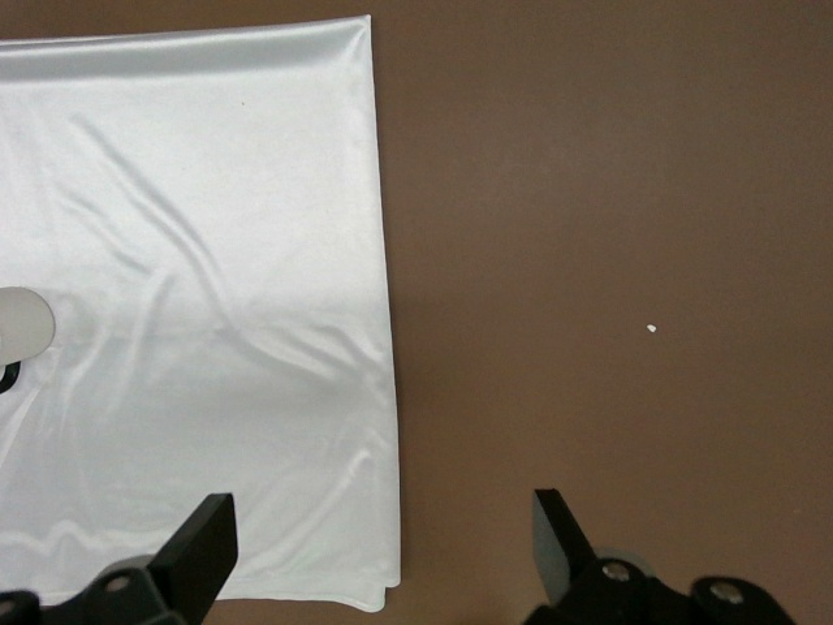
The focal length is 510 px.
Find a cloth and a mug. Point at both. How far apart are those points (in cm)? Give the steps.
Cloth: at (194, 259), depth ≈ 59.2 cm
Mug: at (24, 324), depth ≈ 59.6 cm
Gap in the image plane ≈ 22.1 cm
Depth gap = 59.6 − 59.2 = 0.4 cm
Straight-line distance = √(gap in the image plane² + depth gap²) = √(22.1² + 0.4²) = 22.1 cm
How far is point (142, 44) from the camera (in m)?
0.549
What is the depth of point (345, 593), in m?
0.652
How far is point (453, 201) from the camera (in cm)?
56.5
